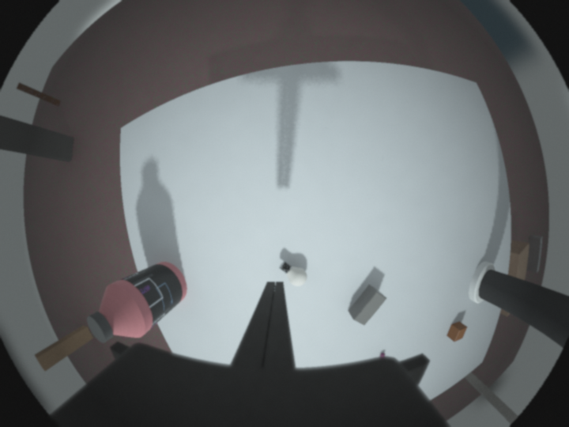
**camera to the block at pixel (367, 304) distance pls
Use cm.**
21.8 cm

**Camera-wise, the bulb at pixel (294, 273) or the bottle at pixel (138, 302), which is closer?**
The bottle

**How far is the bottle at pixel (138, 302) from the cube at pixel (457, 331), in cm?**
52.6 cm

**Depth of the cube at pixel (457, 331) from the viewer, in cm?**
22.2 cm

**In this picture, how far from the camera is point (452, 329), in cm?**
23.7 cm

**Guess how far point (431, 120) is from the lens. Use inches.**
9.3 in

